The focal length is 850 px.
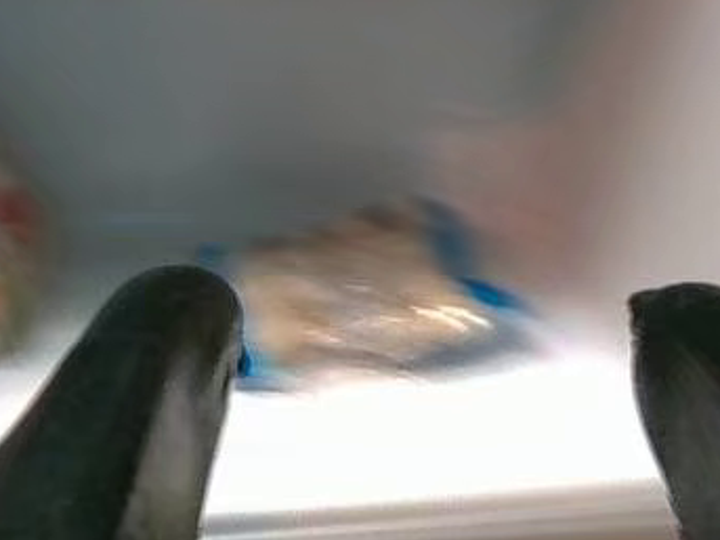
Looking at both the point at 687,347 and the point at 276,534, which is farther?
the point at 276,534

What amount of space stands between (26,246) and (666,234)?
0.251 metres

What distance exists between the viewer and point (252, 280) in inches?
13.67

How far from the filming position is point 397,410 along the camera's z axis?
30.4 cm

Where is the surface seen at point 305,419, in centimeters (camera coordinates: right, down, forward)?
(-1.9, 5.2, 30.0)

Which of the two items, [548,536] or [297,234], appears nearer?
[548,536]

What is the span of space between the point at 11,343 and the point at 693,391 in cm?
29.6

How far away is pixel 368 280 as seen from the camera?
34.5 centimetres

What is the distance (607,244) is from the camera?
0.356 metres

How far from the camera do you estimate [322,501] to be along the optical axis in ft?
0.901

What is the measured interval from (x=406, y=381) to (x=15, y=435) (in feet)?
0.840

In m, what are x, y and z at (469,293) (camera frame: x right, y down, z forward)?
(0.045, 0.009, 0.353)

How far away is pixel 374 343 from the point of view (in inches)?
13.03

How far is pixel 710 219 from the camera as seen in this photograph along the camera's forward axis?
281 mm

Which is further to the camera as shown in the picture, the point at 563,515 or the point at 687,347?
the point at 563,515

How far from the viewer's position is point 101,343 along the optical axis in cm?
7.5

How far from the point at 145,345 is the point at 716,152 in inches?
9.68

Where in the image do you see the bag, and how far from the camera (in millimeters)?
(366, 297), 337 millimeters
